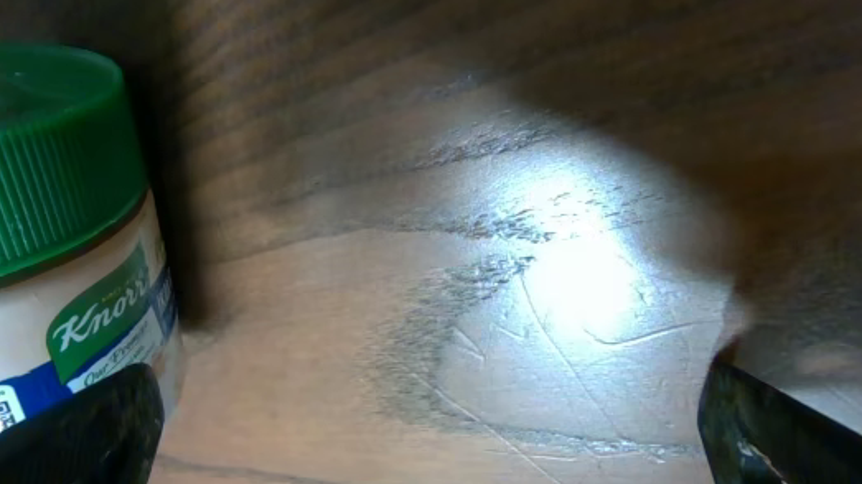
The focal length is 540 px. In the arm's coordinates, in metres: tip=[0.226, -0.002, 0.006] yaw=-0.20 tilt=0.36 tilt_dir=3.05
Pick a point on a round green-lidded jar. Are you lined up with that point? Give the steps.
Round green-lidded jar: pixel (38, 303)
Spot straight below the gripper: (459, 340)
Offset right in the image ~ -0.058 m
Offset up in the image ~ 0.023 m
Image right, in the arm's axes = (cos(yaw), sin(yaw)) = (cos(-0.20), sin(-0.20)) = (0.980, -0.199)
Image up, in the arm's axes = (-sin(yaw), cos(yaw)) = (0.199, 0.980)
Move = offset right * image right + offset up * image up = -0.058 * (0.980, -0.199) + 0.023 * (0.199, 0.980) = (-0.052, 0.034) m
Goal = tip + move = (0.226, -0.002) + (-0.052, 0.034) = (0.174, 0.032) m
Length of the move = sqrt((-0.052)**2 + 0.034**2) = 0.062 m
Lined up (within 0.02 m)? 0.062 >= 0.02, so no
